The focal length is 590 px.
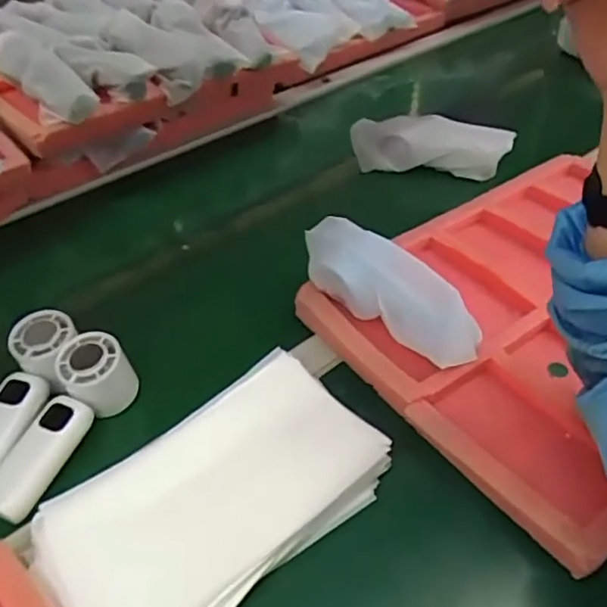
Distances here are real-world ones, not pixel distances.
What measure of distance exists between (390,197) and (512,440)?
1.435 ft

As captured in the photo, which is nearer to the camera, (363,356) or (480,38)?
(363,356)

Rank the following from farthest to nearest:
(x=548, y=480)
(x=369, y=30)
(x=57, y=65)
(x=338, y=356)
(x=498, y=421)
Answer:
(x=369, y=30)
(x=57, y=65)
(x=338, y=356)
(x=498, y=421)
(x=548, y=480)

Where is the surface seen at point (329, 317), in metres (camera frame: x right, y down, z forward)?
(0.024, 0.013, 0.551)

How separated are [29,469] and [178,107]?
515mm

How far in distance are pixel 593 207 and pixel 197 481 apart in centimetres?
31.5

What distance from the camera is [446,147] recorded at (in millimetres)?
748

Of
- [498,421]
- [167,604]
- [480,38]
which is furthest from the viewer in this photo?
[480,38]

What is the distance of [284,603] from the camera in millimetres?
439

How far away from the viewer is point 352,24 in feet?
3.333

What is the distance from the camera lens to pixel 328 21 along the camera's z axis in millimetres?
949

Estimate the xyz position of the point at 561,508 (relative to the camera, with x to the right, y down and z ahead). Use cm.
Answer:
(17.8, 14.1, 40.8)

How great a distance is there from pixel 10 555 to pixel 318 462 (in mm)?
217

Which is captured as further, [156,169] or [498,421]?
[156,169]

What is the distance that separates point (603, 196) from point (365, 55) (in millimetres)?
792

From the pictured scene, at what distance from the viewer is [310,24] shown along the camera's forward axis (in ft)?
3.101

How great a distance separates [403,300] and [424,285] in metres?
0.022

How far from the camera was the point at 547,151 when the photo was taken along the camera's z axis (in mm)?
1070

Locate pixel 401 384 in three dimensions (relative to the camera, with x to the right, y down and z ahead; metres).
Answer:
(0.081, 0.067, 0.489)

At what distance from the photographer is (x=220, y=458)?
0.425 meters

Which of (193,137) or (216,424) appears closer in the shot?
(216,424)

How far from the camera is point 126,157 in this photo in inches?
29.42

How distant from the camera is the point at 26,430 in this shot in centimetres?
47.3
